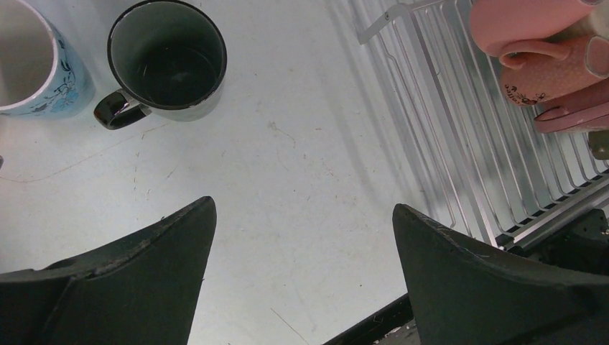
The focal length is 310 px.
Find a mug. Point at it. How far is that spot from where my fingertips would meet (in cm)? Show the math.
Where the fingertips would meet: pixel (302, 210), depth ≈ 14.9 cm
Mug: pixel (47, 90), depth ≈ 21.3 cm
Ahead = object depth − fingertip depth = 21.3 − 14.9 = 6.4 cm
Right of the fingertips ≈ -17.9 cm
Down from the fingertips ≈ -7.6 cm
Total distance = √(ahead² + right² + down²) = √(6.4² + (-17.9)² + (-7.6)²) = 20.5 cm
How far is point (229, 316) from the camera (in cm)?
34.5
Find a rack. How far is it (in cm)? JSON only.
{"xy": [513, 180], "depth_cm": 45.4}
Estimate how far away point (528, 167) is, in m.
0.462
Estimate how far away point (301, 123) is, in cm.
36.7
